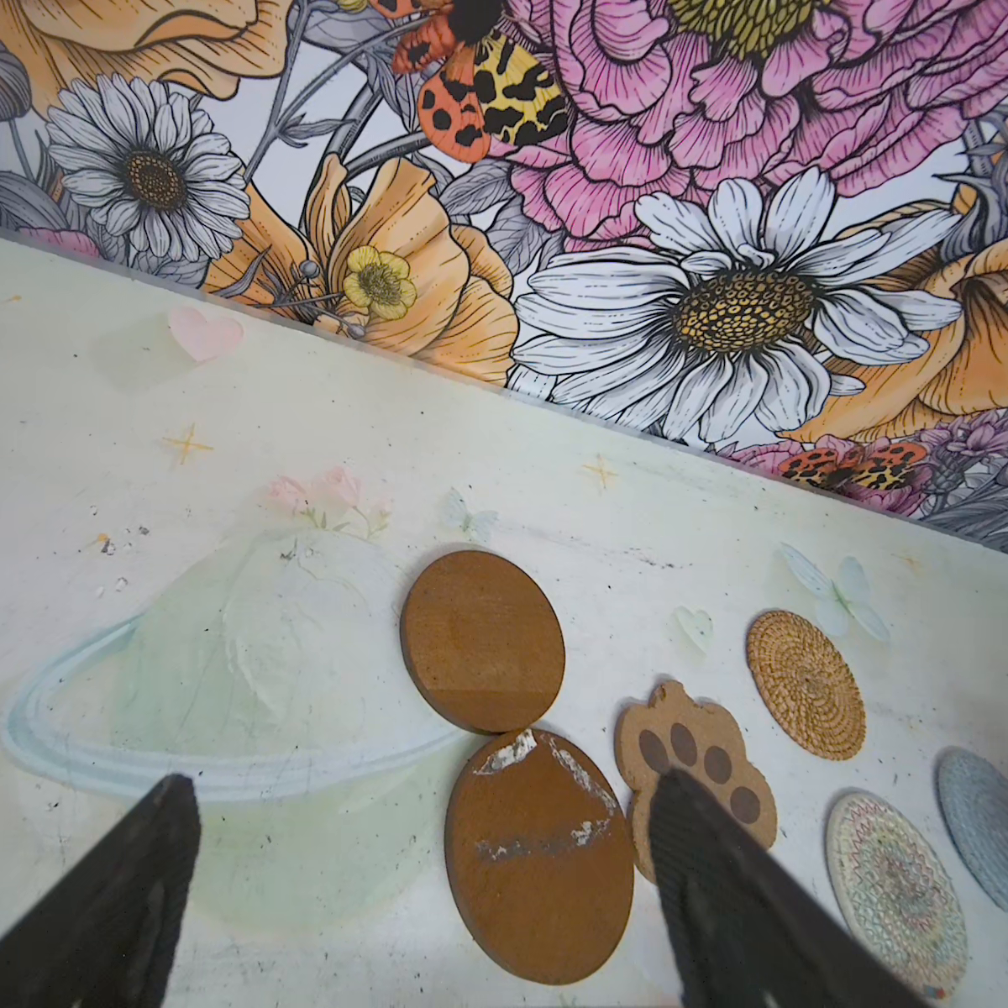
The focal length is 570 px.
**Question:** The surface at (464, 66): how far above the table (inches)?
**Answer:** Roughly 7.6 inches.

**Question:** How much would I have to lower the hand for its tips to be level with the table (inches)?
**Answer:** Roughly 8.6 inches.

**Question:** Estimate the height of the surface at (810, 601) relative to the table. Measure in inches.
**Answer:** Roughly 0.0 inches.

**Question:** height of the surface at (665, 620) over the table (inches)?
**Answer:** Roughly 0.0 inches.

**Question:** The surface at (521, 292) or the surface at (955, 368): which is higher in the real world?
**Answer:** The surface at (955, 368).

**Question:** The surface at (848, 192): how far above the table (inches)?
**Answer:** Roughly 8.8 inches.

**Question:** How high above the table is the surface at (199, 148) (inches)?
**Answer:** Roughly 3.5 inches.

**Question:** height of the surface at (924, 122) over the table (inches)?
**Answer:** Roughly 10.6 inches.

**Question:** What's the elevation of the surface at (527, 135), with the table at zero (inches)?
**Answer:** Roughly 6.9 inches.

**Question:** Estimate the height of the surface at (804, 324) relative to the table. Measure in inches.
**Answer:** Roughly 5.3 inches.

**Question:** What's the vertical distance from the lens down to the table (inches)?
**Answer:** Roughly 12.6 inches.

